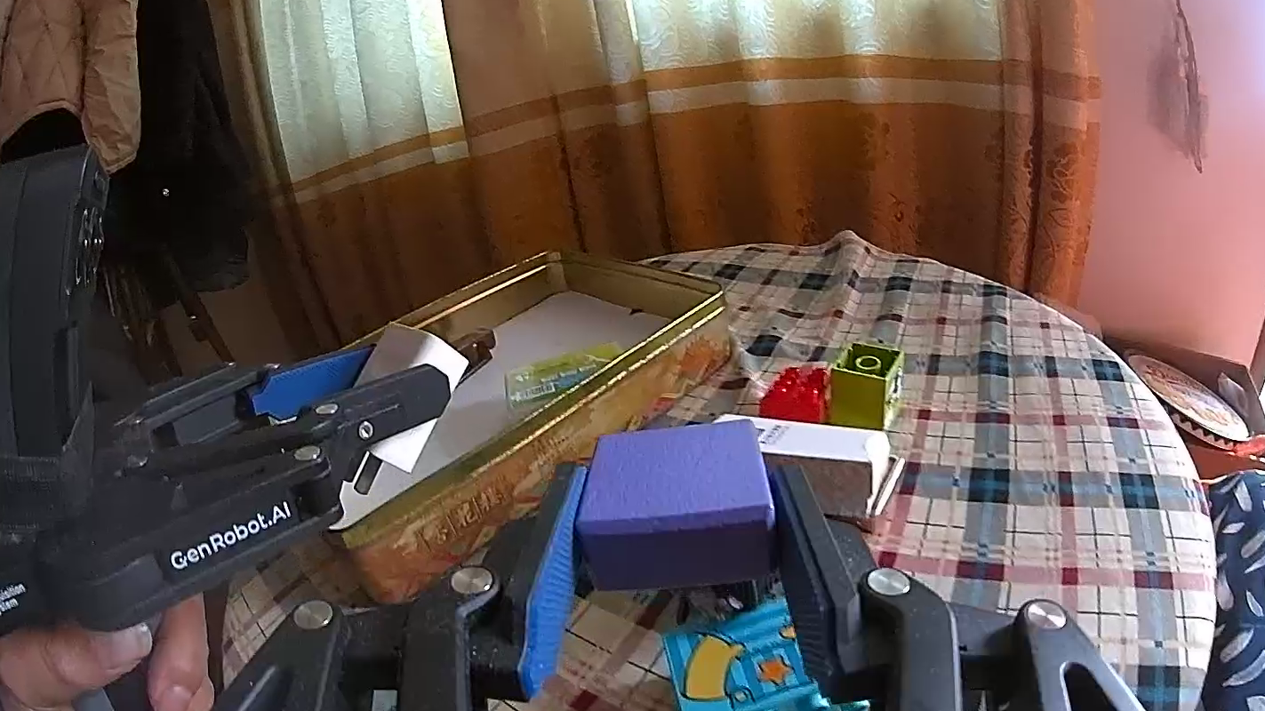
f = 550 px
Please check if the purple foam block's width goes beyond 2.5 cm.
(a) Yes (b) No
(a)
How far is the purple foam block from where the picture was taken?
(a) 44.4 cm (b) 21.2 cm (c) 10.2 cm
(c)
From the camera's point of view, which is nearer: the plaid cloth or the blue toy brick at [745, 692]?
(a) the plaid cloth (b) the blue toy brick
(b)
